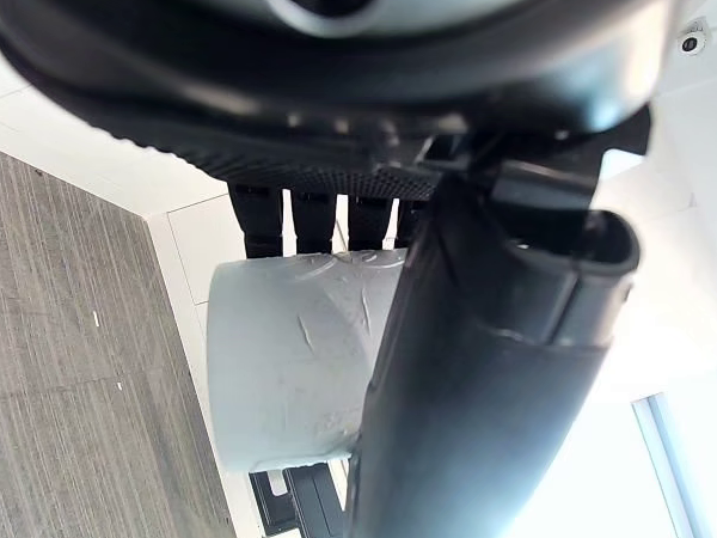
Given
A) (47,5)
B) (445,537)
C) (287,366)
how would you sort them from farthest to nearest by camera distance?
(287,366)
(445,537)
(47,5)

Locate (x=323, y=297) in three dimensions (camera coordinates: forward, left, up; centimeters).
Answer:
(12.9, 1.2, -1.0)

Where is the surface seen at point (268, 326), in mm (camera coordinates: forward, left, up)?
(125, 31, -20)

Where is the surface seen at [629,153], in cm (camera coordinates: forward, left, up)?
(5.4, -4.2, 1.8)

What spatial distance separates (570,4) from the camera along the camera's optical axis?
0.040m

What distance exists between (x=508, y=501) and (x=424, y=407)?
0.90 inches

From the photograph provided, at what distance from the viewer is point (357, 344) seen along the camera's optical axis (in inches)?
4.87

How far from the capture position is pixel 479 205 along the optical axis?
53 millimetres

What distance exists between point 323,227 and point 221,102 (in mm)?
98

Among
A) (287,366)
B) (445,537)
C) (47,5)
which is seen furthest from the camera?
(287,366)

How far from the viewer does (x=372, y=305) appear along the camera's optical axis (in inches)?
5.09

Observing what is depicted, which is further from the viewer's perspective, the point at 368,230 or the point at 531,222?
the point at 368,230

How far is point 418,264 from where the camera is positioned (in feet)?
0.198

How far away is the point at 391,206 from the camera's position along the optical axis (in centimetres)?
13.1

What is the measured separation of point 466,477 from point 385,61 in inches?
2.52

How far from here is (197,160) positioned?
0.236 feet

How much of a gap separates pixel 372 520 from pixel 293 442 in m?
0.052

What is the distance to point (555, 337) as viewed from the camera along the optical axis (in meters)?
0.048

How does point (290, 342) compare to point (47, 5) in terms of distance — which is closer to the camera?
point (47, 5)

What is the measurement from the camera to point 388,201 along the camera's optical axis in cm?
12.8

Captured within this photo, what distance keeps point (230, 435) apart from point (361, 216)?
8.8cm

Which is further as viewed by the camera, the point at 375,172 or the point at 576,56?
the point at 375,172

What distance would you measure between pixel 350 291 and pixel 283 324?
0.026m
